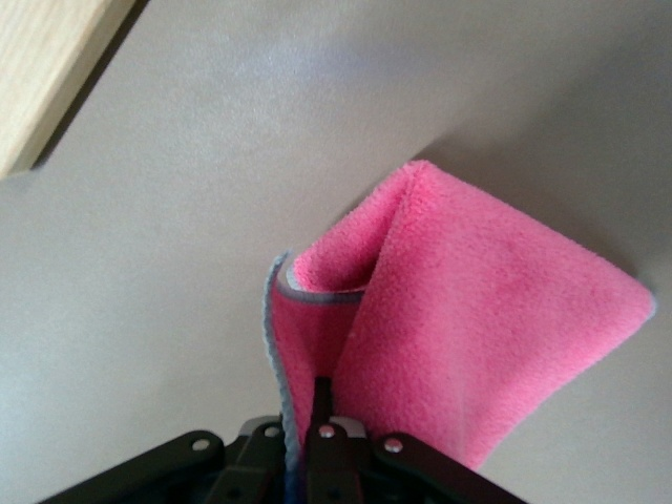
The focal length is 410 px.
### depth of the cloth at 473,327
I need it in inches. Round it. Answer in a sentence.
The range from the camera to the cloth at 473,327 is 6 inches.

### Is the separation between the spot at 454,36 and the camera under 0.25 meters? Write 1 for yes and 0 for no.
1

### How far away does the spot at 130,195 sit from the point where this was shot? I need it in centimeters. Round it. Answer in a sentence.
The spot at 130,195 lies at roughly 19 centimeters from the camera.

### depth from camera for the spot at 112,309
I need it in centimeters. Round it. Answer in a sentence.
Along the camera's viewing axis, the spot at 112,309 is 22 centimeters out.

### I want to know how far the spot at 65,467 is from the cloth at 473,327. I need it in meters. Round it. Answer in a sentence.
The segment joining the spot at 65,467 and the cloth at 473,327 has a length of 0.31 meters.

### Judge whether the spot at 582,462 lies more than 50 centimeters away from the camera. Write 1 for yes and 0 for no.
0

